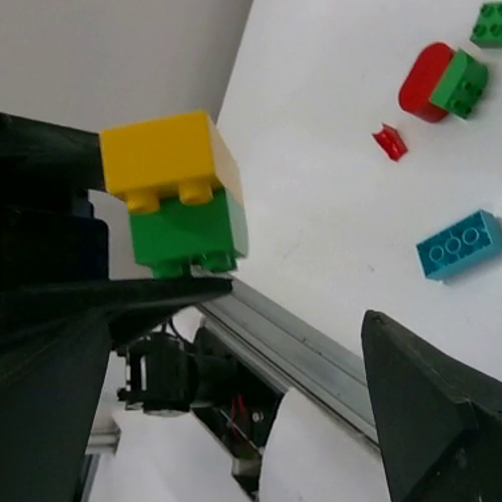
[request] If a tool must reach the green lego near (501, 20) from the side not facing the yellow brick near (172, 156), is that left or right, from the camera's view?
[reply] right
[request] Which side of the yellow brick near (172, 156), right or left from the camera's view, can a gripper come in from sideways with no risk of bumping the green lego near (501, 20)?
[reply] left
[request] Under the convention that brightness falls off with distance from the lens in a depth image, which object shows up more brightly, the green lego near (501, 20) or the yellow brick near (172, 156)?
[reply] the yellow brick
